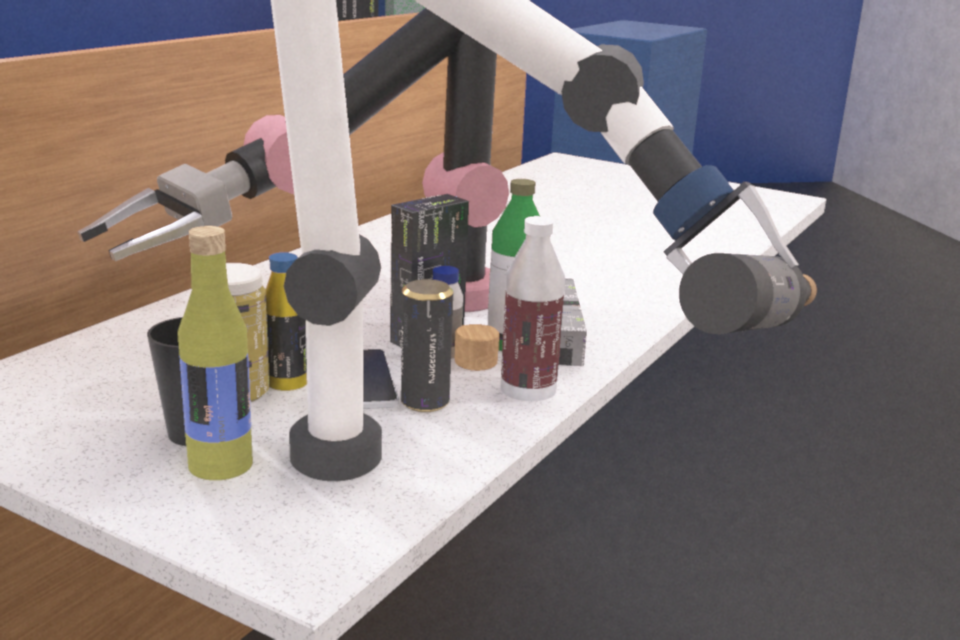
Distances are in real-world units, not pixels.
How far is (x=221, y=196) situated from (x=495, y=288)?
1.104 ft

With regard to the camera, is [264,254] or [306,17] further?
[264,254]

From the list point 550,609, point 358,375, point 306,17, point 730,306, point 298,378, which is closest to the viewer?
point 730,306

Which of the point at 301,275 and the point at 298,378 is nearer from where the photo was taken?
the point at 301,275

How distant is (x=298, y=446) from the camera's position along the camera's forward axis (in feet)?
3.14

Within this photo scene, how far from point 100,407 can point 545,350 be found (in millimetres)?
472

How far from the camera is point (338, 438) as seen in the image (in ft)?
3.15

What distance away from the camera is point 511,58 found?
88.5cm

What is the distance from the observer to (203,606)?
1.73 meters

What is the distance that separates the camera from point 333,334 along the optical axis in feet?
3.02

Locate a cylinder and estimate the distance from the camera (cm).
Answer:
(476,347), 118.7 cm

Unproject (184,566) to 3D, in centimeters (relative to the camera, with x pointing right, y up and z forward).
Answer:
(-23.8, -19.9, 83.2)

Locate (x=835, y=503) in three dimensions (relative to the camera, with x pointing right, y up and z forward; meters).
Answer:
(0.808, -0.417, 2.345)

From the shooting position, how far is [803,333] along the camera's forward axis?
3.29 m

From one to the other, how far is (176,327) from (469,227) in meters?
0.45

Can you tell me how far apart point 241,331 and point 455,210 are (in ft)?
1.24

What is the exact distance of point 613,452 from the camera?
2522mm

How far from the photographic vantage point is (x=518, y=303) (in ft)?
3.59
